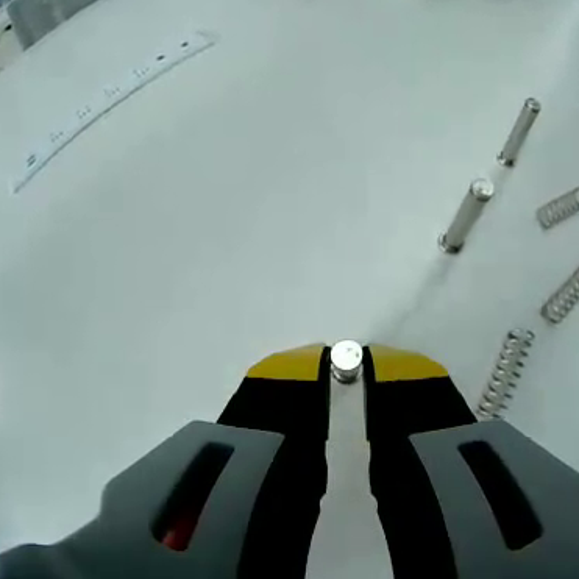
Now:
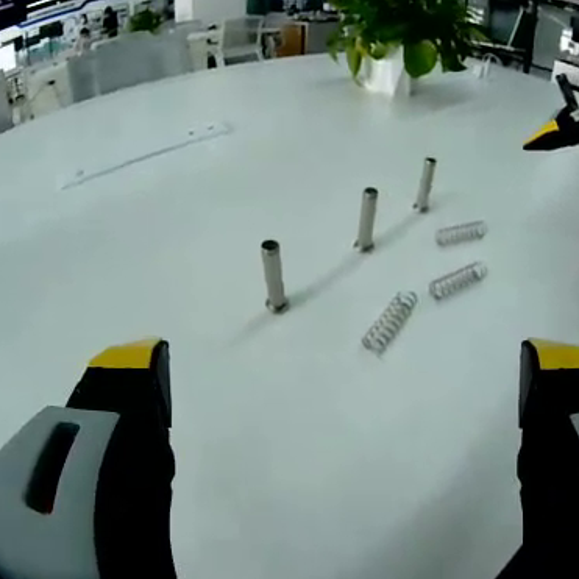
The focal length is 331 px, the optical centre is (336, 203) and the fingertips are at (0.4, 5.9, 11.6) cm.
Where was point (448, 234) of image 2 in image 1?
[550, 212]
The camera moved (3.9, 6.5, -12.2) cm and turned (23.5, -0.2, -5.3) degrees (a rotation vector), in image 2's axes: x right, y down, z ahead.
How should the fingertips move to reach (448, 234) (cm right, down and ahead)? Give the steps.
In image 1: (550, 212)
Lens distortion: significant, but it mostly cancels in the depth
With the camera's turn undone = (550, 212) rotated by (-23.5, 0.2, 5.3) degrees = (568, 381)
Shift in y = 381 - 234 = 147 px
Pixels from centre = 381 - 203 = 178 px
Depth = (focal length * move down - pixels from centre * move ahead) / shift = (331 * 6.5 - 178 * (-12.2)) / 147 = (2151.5 - (-2171.6)) / 147 = 4323.1 / 147 = 29.4 cm
Right of the camera ~ 10.5 cm
Down from the camera ~ 2.9 cm
Offset = (right, down, depth) - fingertips = (10.5, 2.9, 29.4) - (0.4, 5.9, 11.6) = (10.1, -3.0, 17.8) cm
Between the fingers? no
